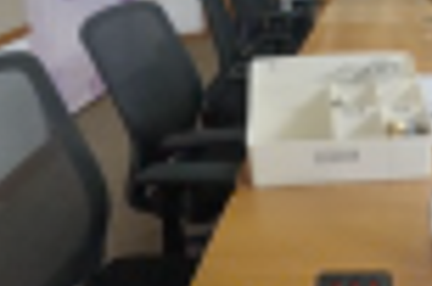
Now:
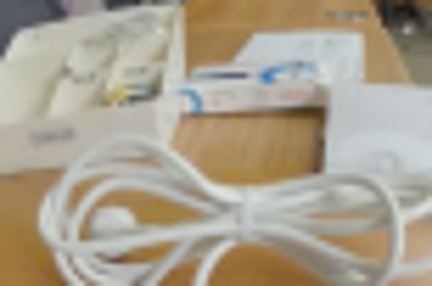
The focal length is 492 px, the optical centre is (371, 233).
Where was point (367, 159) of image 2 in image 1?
out of view
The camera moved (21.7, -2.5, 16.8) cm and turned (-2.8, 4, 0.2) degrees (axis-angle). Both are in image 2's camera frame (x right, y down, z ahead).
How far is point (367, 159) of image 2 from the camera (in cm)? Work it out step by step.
In image 1: out of view, so can't triangulate
Estimated depth ≈ 36.1 cm
